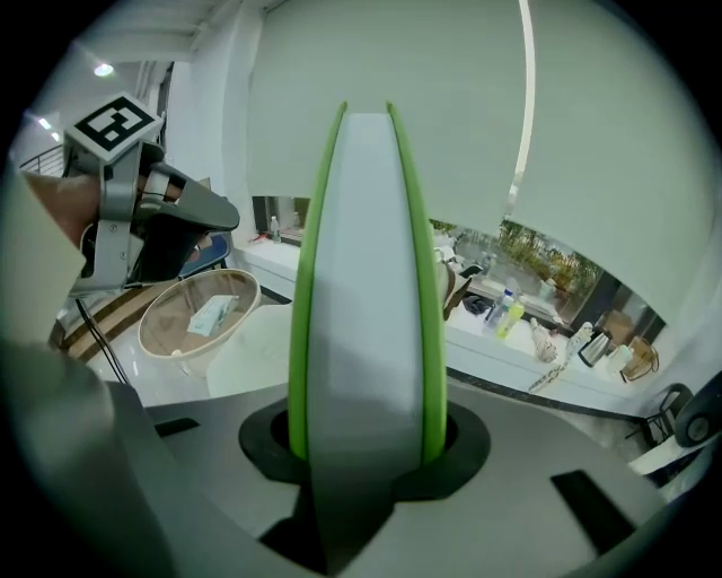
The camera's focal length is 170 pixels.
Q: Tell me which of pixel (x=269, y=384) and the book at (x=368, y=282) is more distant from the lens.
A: pixel (x=269, y=384)
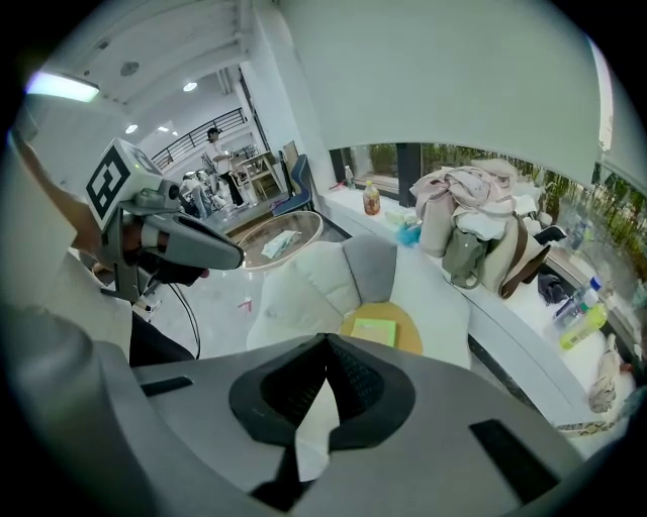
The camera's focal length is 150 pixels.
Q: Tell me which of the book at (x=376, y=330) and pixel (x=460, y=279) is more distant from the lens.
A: the book at (x=376, y=330)
